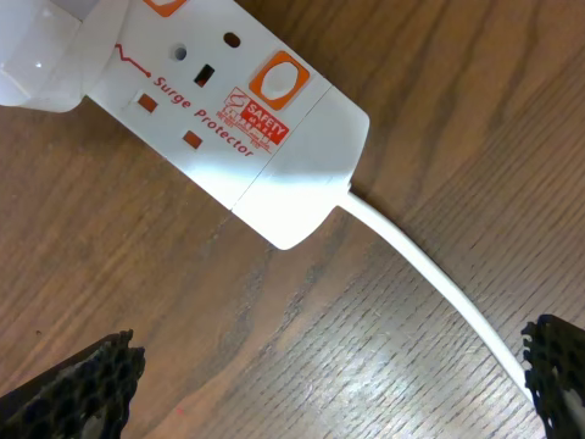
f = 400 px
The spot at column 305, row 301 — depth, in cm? Approximately 19 centimetres.
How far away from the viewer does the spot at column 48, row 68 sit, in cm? It's about 13 centimetres away.
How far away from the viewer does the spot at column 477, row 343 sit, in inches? 7 inches, roughly.
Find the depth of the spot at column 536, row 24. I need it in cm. The camera is 17 centimetres from the spot at column 536, row 24.
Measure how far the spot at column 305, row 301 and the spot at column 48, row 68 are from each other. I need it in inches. About 5 inches.
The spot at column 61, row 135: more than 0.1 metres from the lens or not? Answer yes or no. Yes
